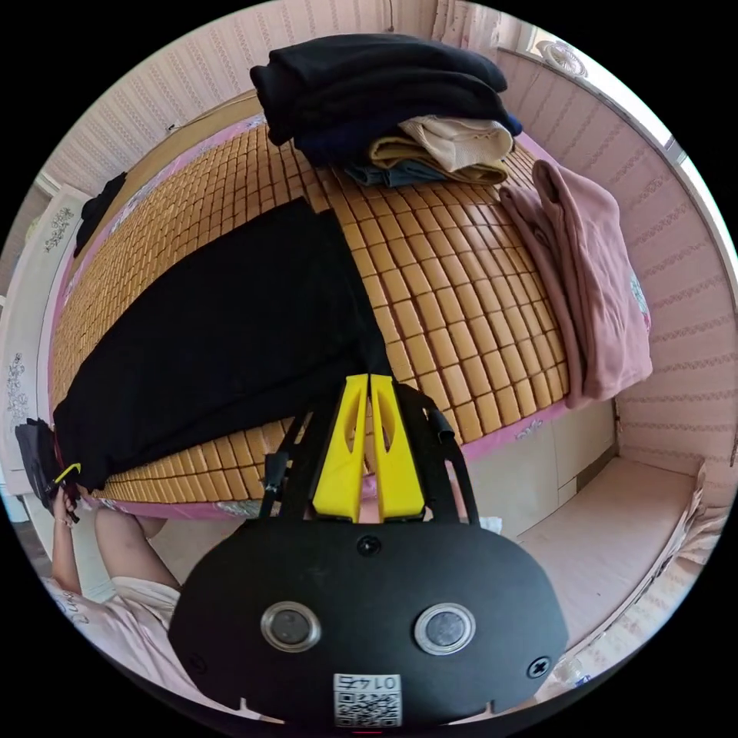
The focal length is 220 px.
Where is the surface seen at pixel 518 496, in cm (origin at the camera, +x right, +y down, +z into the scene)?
(61.8, 49.9, 70.5)

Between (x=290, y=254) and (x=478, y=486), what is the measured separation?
898 mm

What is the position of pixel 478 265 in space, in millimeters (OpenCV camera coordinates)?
(124, -130, 215)

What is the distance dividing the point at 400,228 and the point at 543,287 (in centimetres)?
19.9

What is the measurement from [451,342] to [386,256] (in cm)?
12.0

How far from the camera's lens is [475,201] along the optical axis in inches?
8.89

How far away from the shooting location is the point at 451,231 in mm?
220

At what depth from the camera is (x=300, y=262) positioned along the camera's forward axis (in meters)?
0.216

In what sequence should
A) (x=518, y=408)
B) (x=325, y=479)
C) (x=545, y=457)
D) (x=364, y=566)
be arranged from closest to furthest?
1. (x=364, y=566)
2. (x=325, y=479)
3. (x=518, y=408)
4. (x=545, y=457)

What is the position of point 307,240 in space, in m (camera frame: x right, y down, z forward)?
(-0.077, -0.163, 0.221)

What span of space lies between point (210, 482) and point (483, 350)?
35.4cm

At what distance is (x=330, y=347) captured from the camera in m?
0.206

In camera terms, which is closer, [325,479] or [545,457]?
[325,479]

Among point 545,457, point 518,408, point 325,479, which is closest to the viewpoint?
point 325,479

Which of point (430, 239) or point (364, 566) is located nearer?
point (364, 566)

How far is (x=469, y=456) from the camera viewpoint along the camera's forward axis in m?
0.224

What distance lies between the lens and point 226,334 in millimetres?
209

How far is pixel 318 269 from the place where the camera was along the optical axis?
0.704 feet

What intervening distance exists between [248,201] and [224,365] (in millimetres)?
267

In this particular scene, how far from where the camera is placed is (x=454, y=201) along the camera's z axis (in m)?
0.225

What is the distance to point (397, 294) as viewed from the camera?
216 millimetres

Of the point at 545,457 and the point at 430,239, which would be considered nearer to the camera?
the point at 430,239
